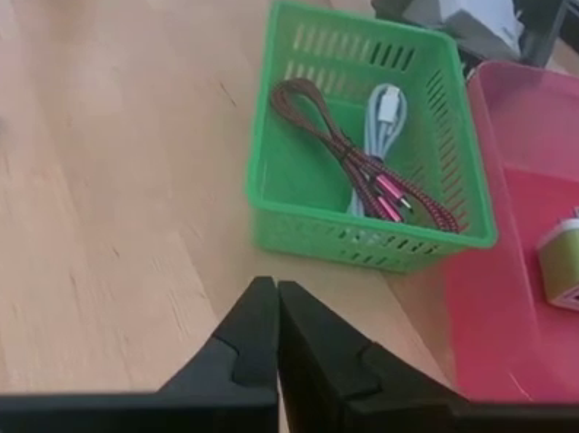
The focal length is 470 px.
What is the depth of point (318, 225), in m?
0.209
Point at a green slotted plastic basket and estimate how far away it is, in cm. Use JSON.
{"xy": [350, 51], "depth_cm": 29.0}
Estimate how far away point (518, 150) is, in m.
0.303
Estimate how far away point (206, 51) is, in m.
0.330
